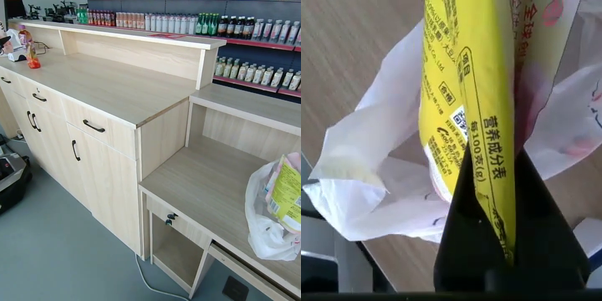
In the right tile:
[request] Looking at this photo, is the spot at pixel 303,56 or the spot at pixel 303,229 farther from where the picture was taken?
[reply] The spot at pixel 303,229.
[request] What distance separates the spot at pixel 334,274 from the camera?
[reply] 772 mm.
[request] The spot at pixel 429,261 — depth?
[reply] 234 mm.
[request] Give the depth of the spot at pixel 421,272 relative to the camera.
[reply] 232 mm.
